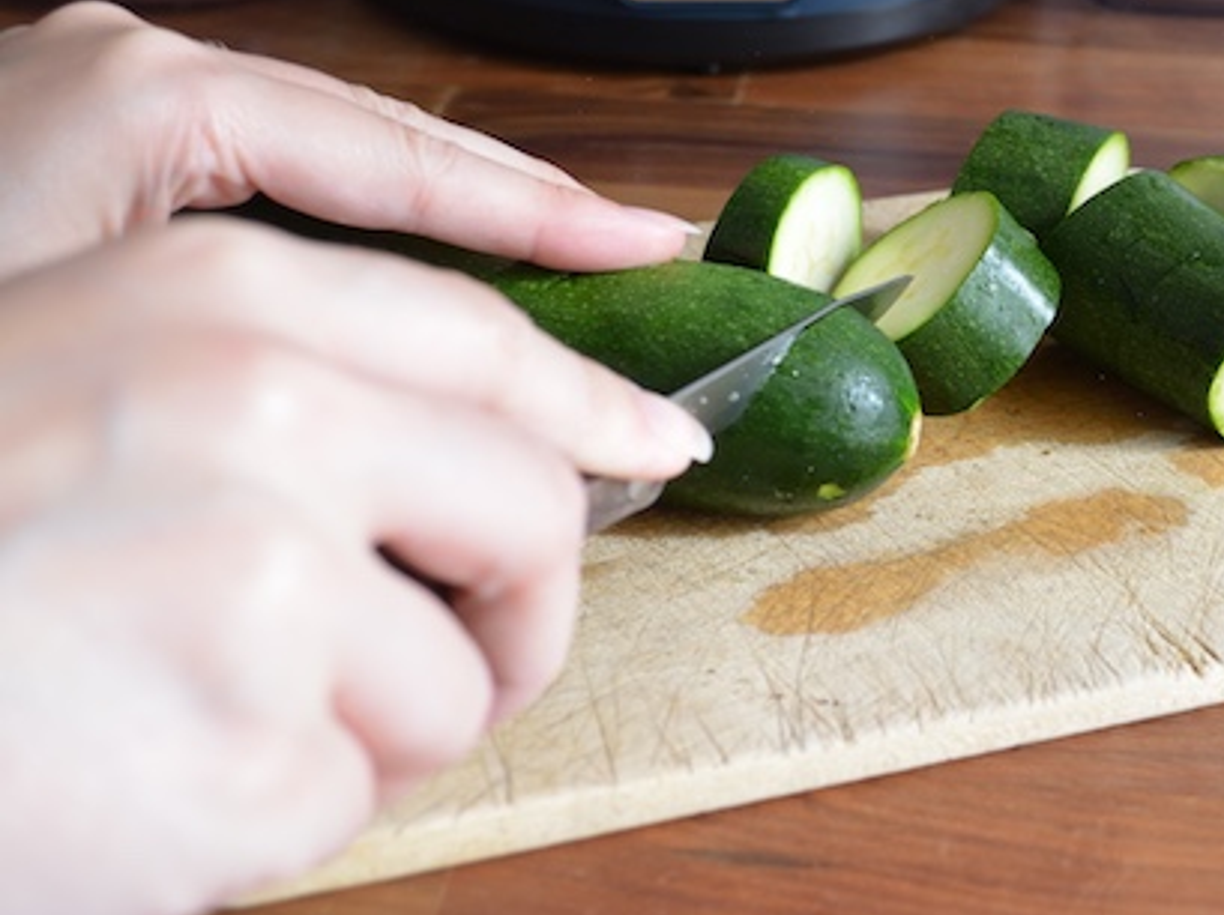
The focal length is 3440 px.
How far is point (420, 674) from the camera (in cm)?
49.8
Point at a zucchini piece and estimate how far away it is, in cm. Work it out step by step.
Location: (785, 420)
Endpoints: (513, 267), (905, 461)
Size in pixels = sqrt((905 - 513)**2 + (461 - 267)**2) = 437 px
Real size ~ 8.8 cm
Distance from the camera = focal length * real size / size in pixels = 3440 * 8.8 / 437 = 69.3 cm
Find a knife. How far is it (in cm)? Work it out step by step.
Location: (725, 399)
Endpoints: (588, 515), (908, 279)
Size in pixels = sqrt((908 - 588)**2 + (515 - 279)**2) = 398 px
Real size ~ 7.7 cm
Distance from the camera = focal length * real size / size in pixels = 3440 * 7.7 / 398 = 66.6 cm
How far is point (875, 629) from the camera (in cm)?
66.7
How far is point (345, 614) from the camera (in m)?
0.485
